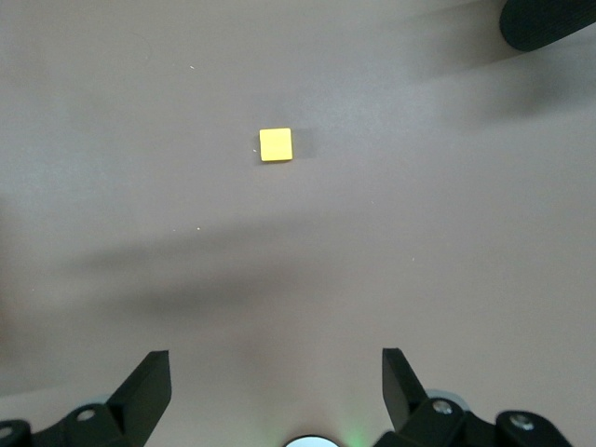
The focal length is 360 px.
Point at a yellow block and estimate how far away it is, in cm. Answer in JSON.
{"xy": [276, 144], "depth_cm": 58.2}
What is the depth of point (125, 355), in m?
0.692
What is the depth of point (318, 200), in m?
0.632
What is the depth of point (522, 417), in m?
0.096
